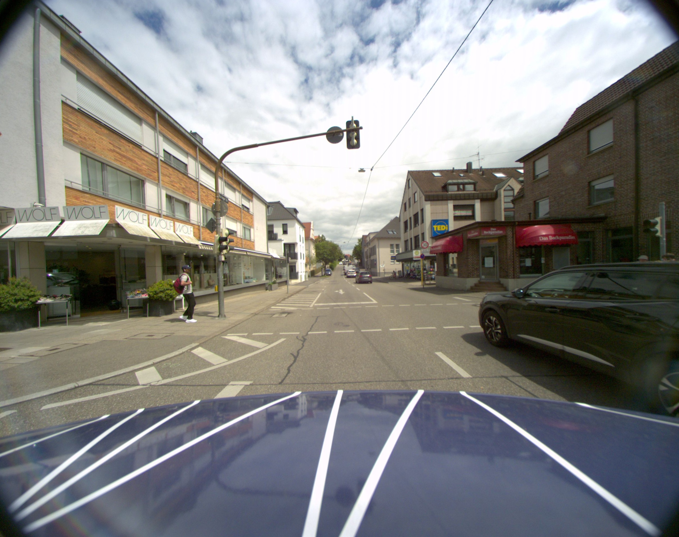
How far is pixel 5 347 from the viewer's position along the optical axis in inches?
213

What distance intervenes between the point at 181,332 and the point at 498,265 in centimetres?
1594

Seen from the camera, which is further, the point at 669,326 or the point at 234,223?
the point at 234,223

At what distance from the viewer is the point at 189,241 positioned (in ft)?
31.8

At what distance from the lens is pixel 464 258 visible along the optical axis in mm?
15279

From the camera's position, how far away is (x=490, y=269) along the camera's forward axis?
665 inches

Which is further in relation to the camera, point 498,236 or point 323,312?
point 498,236

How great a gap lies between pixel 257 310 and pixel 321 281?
29638mm

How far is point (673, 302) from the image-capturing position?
2205 mm

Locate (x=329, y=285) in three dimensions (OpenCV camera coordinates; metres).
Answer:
(-1.45, 1.79, 29.25)

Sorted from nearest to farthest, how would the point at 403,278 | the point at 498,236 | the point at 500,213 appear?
the point at 498,236, the point at 500,213, the point at 403,278

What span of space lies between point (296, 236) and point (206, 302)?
25114 mm

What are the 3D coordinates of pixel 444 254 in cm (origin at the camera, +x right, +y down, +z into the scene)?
(801, -127, 1838)

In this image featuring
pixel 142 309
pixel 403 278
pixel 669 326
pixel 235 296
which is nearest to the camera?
pixel 669 326

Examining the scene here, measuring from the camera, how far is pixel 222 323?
8.04 m

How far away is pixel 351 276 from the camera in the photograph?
46.7m

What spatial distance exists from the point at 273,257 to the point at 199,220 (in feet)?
26.1

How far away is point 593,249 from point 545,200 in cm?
527

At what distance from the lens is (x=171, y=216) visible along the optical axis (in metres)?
12.6

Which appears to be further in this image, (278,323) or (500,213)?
(500,213)

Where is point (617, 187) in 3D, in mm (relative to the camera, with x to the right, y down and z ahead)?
(14329, -4324, 12364)

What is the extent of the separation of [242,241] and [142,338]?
16.7 metres

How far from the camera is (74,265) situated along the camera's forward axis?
14.7 metres
